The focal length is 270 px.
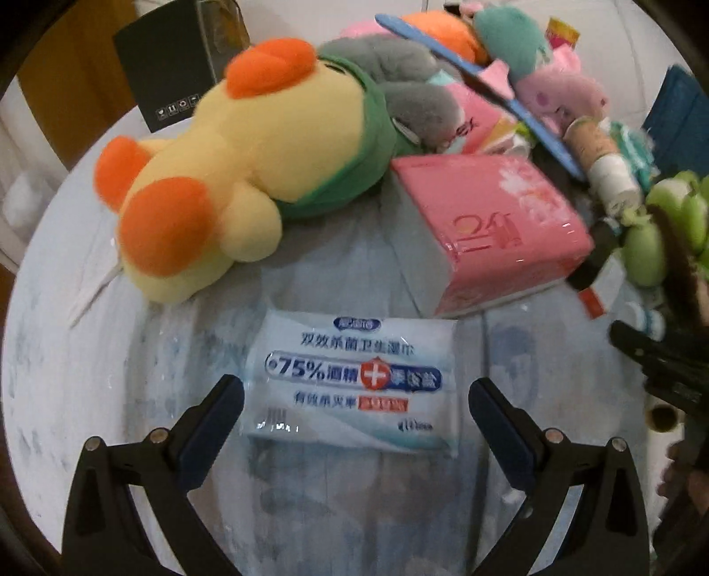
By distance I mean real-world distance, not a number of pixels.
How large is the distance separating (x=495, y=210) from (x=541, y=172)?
0.15 metres

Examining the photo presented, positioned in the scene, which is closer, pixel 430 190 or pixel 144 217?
pixel 144 217

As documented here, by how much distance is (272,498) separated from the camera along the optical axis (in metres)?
0.11

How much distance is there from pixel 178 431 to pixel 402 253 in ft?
0.45

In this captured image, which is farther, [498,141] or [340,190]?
[498,141]

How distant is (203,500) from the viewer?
103mm

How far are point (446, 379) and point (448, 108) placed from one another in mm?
169

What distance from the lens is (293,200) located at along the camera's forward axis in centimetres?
11.6

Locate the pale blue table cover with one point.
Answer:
(111, 377)

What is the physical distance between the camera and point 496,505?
106 mm

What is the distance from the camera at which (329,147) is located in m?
0.10

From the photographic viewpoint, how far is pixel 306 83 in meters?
0.09

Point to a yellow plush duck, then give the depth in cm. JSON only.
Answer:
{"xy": [230, 168], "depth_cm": 9.6}

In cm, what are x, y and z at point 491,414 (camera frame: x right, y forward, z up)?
(5.0, 8.5, -4.2)

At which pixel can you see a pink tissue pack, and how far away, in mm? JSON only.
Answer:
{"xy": [492, 230], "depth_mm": 114}

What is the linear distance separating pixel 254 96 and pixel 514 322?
0.612 feet

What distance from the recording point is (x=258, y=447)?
120 mm

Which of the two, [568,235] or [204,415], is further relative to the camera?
[568,235]

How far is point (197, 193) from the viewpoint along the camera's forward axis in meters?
0.08

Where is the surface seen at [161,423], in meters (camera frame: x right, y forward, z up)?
(-0.113, 0.119, -0.073)
